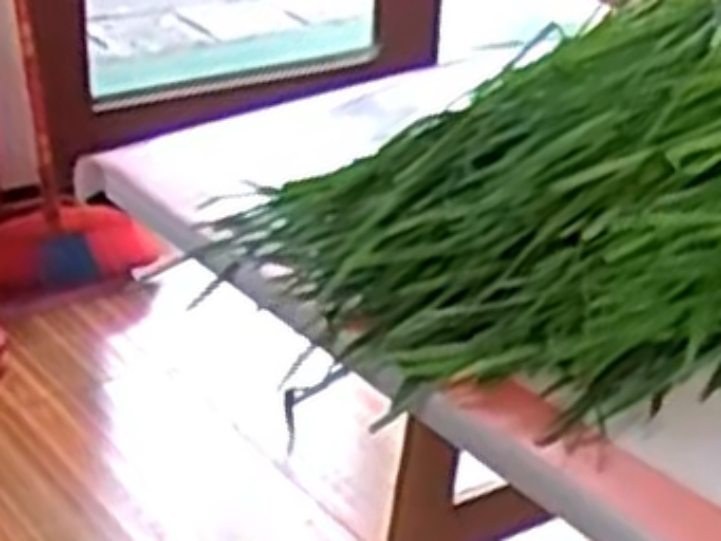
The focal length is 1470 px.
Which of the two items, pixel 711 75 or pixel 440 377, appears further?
pixel 711 75

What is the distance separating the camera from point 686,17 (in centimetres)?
71.7

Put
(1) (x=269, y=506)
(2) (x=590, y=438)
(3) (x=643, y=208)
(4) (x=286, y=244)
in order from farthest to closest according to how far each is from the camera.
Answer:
(1) (x=269, y=506) → (4) (x=286, y=244) → (3) (x=643, y=208) → (2) (x=590, y=438)

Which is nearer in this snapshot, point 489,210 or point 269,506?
point 489,210

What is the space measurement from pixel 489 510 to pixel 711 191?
44.0 cm

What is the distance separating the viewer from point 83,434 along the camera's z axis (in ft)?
6.234

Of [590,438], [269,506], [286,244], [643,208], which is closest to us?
[590,438]

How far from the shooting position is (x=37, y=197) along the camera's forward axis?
2.232 metres

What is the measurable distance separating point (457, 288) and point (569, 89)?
11.5 centimetres

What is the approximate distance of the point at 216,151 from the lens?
882 mm

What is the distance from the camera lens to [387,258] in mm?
680

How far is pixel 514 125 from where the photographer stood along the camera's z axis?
0.688m

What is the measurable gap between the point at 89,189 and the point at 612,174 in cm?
32.8

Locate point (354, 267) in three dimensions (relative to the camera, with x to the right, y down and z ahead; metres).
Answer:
(-0.003, -0.001, 0.686)

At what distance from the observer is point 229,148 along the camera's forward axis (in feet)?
2.911

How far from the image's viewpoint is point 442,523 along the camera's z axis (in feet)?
3.384

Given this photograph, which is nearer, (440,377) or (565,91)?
(440,377)

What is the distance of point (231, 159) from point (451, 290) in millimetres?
280

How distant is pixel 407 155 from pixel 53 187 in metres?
1.587

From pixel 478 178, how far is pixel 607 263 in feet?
0.257

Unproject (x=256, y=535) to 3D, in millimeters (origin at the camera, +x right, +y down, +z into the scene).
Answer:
(-123, 316, 1736)

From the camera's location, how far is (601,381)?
0.615 meters

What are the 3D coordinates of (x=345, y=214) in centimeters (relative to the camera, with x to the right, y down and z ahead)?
(-0.7, -2.7, 72.5)
